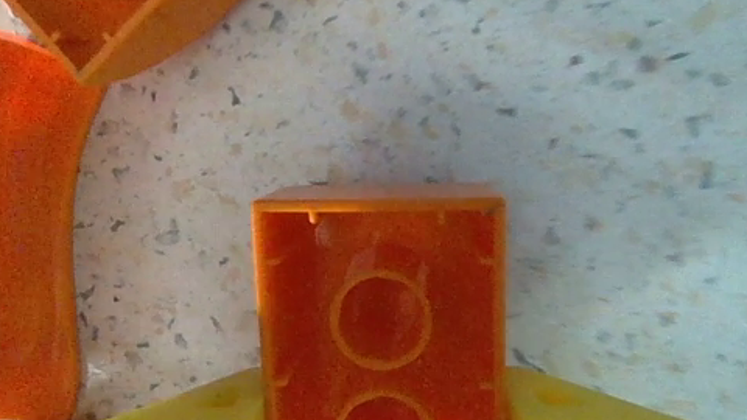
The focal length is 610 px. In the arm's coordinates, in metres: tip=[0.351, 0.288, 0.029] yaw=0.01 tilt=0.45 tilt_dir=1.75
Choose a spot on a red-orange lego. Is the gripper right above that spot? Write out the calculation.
Red-orange lego: at (394, 419)
Going straight down, the gripper lands at: (386, 398)
Gap right in the image ≈ 0.001 m
Gap up in the image ≈ -0.001 m
Image right, in the arm's axes = (cos(yaw), sin(yaw)) = (cos(0.01), sin(0.01)) = (1.000, 0.010)
Image up, in the arm's axes = (-sin(yaw), cos(yaw)) = (-0.010, 1.000)
Move = gap right · image right + gap up · image up = 0.001 · (1.000, 0.010) + (-0.001) · (-0.010, 1.000) = (0.001, -0.001) m
New position = tip + move = (0.351, 0.288) + (0.001, -0.001) = (0.352, 0.287) m
Distance to move = √(0.001² + (-0.001)²) = 0.001 m
Lined up (within 0.02 m)? 0.001 < 0.02, so yes
